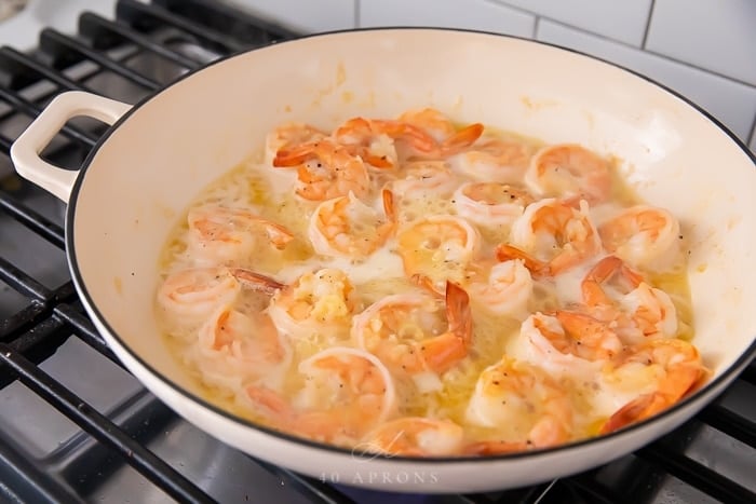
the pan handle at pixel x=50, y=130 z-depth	64 centimeters
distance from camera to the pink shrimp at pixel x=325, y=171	70 centimeters
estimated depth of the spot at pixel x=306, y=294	63 centimeters
